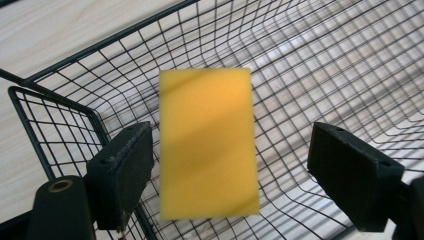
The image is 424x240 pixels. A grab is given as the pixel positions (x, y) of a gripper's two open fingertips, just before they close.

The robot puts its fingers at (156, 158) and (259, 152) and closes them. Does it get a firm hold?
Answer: Yes

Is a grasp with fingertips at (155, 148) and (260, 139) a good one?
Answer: Yes

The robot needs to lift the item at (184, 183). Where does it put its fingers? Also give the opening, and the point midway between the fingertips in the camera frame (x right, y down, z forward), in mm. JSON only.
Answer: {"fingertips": [[153, 143], [261, 138]], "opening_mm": 89, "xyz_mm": [-4, 17, 179]}

